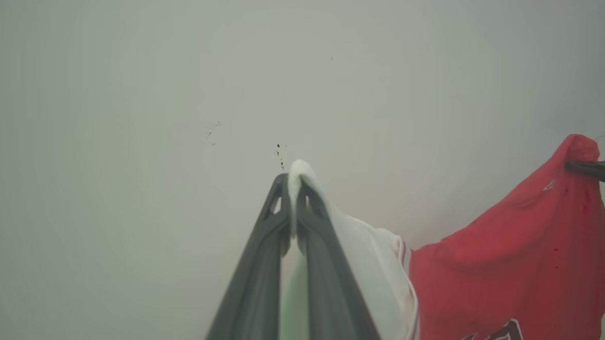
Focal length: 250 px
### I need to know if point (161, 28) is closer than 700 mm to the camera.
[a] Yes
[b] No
[a]

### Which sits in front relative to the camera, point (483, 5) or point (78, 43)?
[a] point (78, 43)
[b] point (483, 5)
[a]

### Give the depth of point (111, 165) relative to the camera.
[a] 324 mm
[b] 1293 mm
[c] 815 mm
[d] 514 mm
[a]

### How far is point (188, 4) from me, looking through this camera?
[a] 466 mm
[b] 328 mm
[b]

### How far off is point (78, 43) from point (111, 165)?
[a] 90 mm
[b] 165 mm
[b]

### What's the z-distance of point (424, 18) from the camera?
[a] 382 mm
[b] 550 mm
[a]

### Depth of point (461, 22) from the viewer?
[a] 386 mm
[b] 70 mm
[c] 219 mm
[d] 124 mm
[a]

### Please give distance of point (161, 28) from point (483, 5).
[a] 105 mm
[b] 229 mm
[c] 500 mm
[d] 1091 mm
[c]

